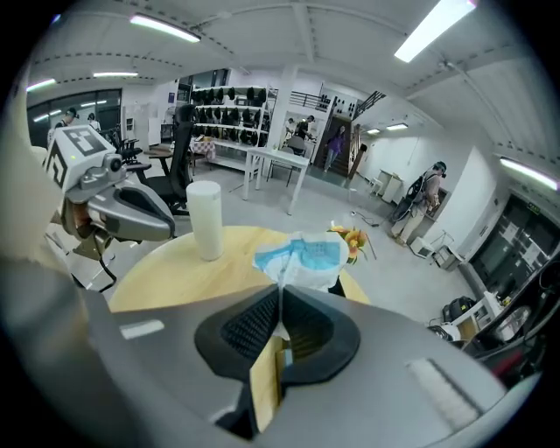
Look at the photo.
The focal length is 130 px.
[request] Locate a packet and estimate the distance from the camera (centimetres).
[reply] (x=302, y=258), 10.4 cm
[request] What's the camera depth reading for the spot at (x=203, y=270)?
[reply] That's 25.9 cm.
